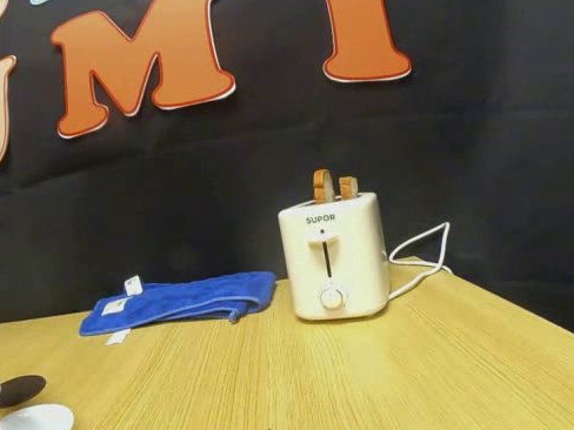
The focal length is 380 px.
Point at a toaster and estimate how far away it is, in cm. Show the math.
Location: (333, 244)
Endpoints: (284, 253), (382, 237)
Span in pixels = √((382 - 284)² + (253 - 237)²) = 99 px
Actual span ≈ 13.6 cm
Depth = focal length · actual span / span in pixels = 380 · 13.6 / 99 = 52.2 cm
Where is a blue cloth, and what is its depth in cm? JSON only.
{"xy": [184, 300], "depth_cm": 67.2}
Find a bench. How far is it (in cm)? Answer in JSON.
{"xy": [484, 403], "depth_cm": 26.6}
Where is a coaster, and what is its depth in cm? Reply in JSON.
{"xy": [20, 388], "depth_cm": 40.7}
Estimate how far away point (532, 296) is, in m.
0.718
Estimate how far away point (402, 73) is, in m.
0.649
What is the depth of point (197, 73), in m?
0.624
